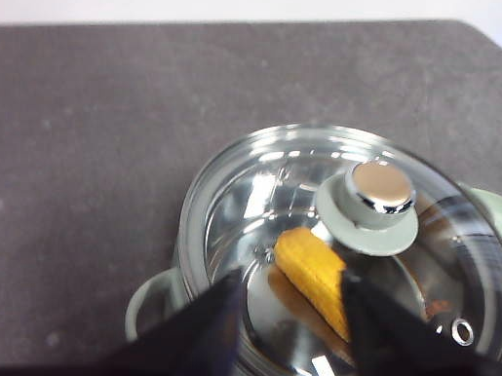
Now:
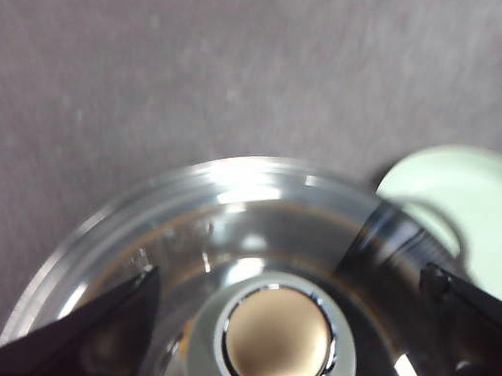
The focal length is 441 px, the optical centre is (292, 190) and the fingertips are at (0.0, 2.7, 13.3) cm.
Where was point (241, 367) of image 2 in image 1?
[362, 189]
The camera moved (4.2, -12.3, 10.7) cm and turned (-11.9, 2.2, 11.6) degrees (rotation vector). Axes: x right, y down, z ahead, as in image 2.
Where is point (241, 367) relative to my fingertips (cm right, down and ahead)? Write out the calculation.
Same point in image 1: (362, 189)
Lens distortion: small
With the camera's turn undone = (362, 189) rotated by (11.9, -2.2, -11.6) degrees = (335, 84)
Parallax in y = 84 − 367 = -283 px
Pixels from centre = 84 − 190 = -106 px
Depth = (focal length × move down − pixels from centre × move ahead) ÷ parallax = (441 × (-12.3) − (-106) × 10.7) ÷ (-283) = (-5424.3 − (-1134.2)) ÷ (-283) = -4290.1 ÷ (-283) = 15.2 cm
Right of the camera = (x − centre x) × depth ÷ focal length = (241 − 292) × 15.2 ÷ 441 = -1.8 cm
Down from the camera = (y − centre y) × depth ÷ focal length = (367 − 190) × 15.2 ÷ 441 = 6.1 cm
Offset = (right, down, depth) − fingertips = (-1.8, 6.1, 15.2) − (0.0, 2.7, 13.3) = (-1.8, 3.4, 1.9) cm
Between the fingers? no
